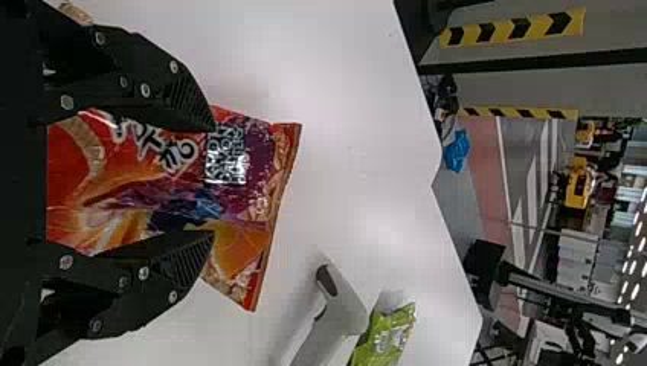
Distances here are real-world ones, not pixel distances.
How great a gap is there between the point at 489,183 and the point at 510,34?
2.061 metres

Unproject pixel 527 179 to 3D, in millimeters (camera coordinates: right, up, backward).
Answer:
(3192, 35, -5158)

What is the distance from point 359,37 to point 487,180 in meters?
3.654

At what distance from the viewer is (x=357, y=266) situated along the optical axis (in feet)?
1.738

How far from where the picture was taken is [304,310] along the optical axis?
44.5 cm

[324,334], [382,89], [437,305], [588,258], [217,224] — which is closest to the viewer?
[217,224]

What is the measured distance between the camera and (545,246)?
712.7 centimetres

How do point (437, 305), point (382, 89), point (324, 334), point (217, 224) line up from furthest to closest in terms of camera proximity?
point (437, 305) > point (382, 89) > point (324, 334) > point (217, 224)

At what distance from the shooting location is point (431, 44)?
2.203 meters

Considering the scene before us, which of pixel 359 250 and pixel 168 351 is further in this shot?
pixel 359 250

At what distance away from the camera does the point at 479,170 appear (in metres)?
3.380

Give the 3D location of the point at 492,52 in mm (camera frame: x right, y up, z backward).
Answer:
(1087, 833, -2120)

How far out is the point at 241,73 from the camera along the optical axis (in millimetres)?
319

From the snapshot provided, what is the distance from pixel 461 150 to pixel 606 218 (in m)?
6.324

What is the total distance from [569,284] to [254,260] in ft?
28.064

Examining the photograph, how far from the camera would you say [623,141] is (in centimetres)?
672.0

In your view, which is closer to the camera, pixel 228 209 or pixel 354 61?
pixel 228 209

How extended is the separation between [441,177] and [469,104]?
60.7 cm

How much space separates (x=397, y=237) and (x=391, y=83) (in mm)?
278

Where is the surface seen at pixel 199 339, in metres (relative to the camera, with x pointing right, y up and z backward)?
(-0.124, -0.158, -0.328)

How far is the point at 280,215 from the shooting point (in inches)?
15.16

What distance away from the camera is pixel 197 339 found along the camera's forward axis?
326 mm

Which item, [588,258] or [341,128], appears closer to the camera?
[341,128]
